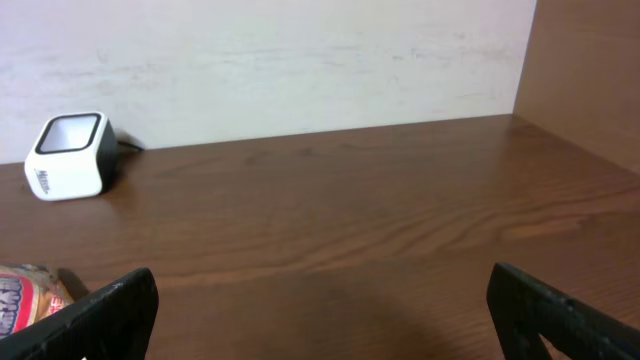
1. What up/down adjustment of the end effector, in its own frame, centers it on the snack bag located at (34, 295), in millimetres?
113 down
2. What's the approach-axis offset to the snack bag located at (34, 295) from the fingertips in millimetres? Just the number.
114
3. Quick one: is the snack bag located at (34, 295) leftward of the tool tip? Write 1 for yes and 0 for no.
1
